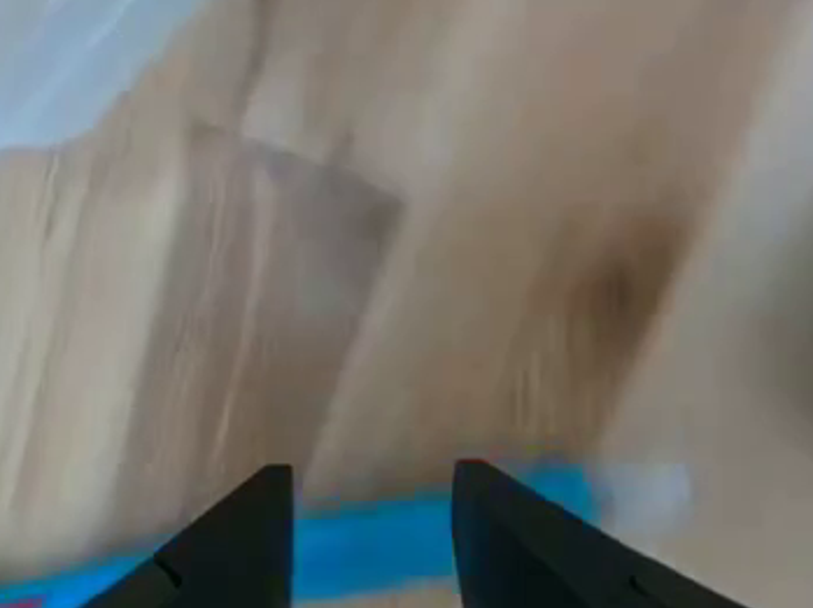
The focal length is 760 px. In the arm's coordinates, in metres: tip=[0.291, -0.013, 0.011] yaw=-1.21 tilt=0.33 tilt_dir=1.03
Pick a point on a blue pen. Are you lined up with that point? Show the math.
Blue pen: at (373, 546)
Spot straight below the gripper: (395, 464)
Error right in the picture ≈ -0.004 m
Error up in the picture ≈ -0.016 m
Picture right, in the arm's axes = (cos(yaw), sin(yaw)) = (cos(-1.21), sin(-1.21)) = (0.353, -0.936)
Picture up, in the arm's axes = (-sin(yaw), cos(yaw)) = (0.936, 0.353)
Move = error right × picture right + error up × picture up = -0.004 × (0.353, -0.936) + (-0.016) × (0.936, 0.353) = (-0.016, -0.002) m
New position = tip + move = (0.291, -0.013) + (-0.016, -0.002) = (0.275, -0.015) m
Distance to move = √((-0.016)² + (-0.002)²) = 0.016 m
Lined up (within 0.02 m)? 0.016 < 0.02, so yes
